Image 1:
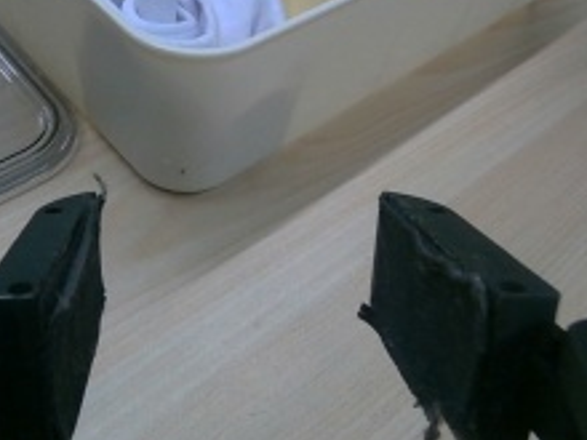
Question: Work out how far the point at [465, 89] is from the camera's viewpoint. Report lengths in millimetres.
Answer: 302 millimetres

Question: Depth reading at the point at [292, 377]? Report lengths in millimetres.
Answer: 193 millimetres

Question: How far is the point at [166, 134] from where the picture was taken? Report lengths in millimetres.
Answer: 194 millimetres

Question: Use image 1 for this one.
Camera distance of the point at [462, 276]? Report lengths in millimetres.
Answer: 80 millimetres

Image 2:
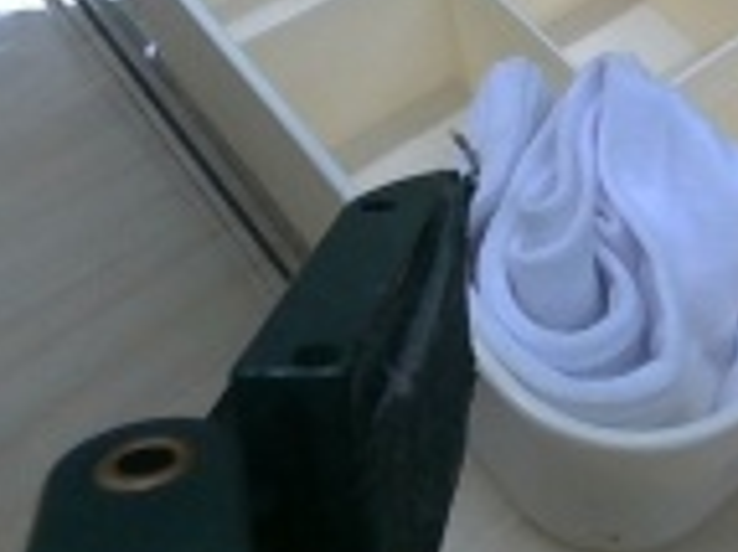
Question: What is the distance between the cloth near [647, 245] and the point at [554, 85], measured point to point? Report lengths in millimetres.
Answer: 69 millimetres

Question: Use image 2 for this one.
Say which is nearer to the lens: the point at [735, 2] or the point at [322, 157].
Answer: the point at [322, 157]

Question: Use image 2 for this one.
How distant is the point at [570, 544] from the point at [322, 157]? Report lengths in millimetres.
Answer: 91 millimetres

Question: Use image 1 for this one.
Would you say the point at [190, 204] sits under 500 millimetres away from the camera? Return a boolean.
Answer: true

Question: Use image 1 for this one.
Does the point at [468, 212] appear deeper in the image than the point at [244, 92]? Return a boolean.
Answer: true

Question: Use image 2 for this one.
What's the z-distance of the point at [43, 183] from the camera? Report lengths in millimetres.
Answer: 289 millimetres

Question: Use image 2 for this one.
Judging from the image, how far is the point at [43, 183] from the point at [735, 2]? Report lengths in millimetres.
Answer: 170 millimetres

